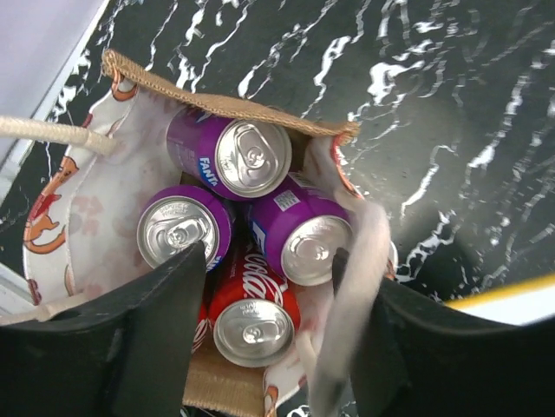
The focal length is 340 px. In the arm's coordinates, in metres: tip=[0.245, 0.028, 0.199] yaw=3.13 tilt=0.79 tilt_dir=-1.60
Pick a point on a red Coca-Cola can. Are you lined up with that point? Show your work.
Red Coca-Cola can: pixel (253, 321)
Going straight down, the gripper lands at: (267, 230)
Gap right in the picture ≈ -0.009 m
Gap up in the picture ≈ -0.059 m
Picture right, in the arm's axes = (cos(yaw), sin(yaw)) = (cos(3.13), sin(3.13)) = (-1.000, 0.012)
Picture up, in the arm's axes = (-sin(yaw), cos(yaw)) = (-0.012, -1.000)
Move = gap right × picture right + gap up × picture up = -0.009 × (-1.000, 0.012) + (-0.059) × (-0.012, -1.000) = (0.010, 0.059) m
New position = tip + move = (0.245, 0.028) + (0.010, 0.059) = (0.255, 0.087) m
Distance to move = √(0.010² + 0.059²) = 0.060 m
Lined up (within 0.02 m)? 0.060 ≥ 0.02, so no
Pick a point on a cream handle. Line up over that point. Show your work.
Cream handle: pixel (355, 295)
Going straight down, the gripper lands at: (267, 230)
Gap right in the picture ≈ 0.026 m
Gap up in the picture ≈ -0.002 m
Picture right, in the arm's axes = (cos(yaw), sin(yaw)) = (cos(3.13), sin(3.13)) = (-1.000, 0.012)
Picture up, in the arm's axes = (-sin(yaw), cos(yaw)) = (-0.012, -1.000)
Move = gap right × picture right + gap up × picture up = 0.026 × (-1.000, 0.012) + (-0.002) × (-0.012, -1.000) = (-0.026, 0.002) m
New position = tip + move = (0.245, 0.028) + (-0.026, 0.002) = (0.219, 0.030) m
Distance to move = √((-0.026)² + 0.002²) = 0.026 m
Already lined up (within 0.02 m)? 0.026 ≥ 0.02, so no
